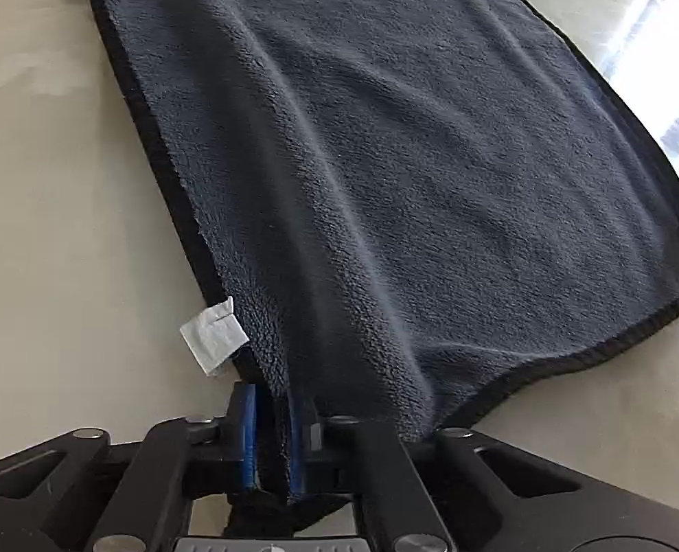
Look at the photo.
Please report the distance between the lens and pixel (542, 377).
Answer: 17.1 centimetres
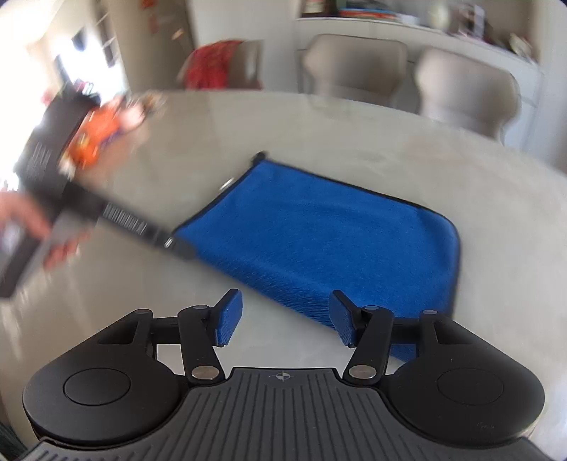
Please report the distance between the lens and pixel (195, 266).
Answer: 27.2 centimetres
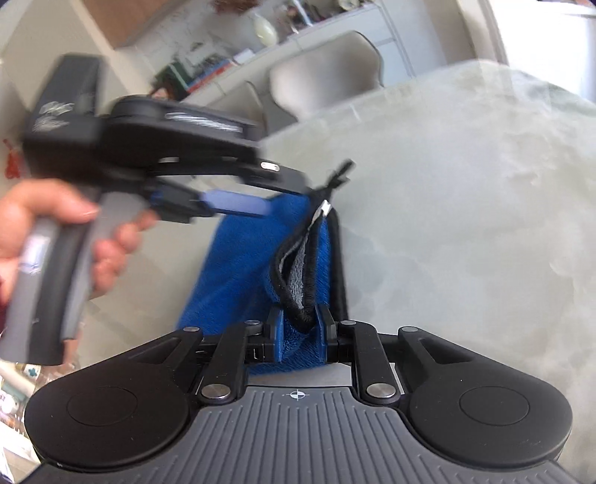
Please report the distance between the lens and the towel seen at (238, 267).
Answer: 24.1 centimetres
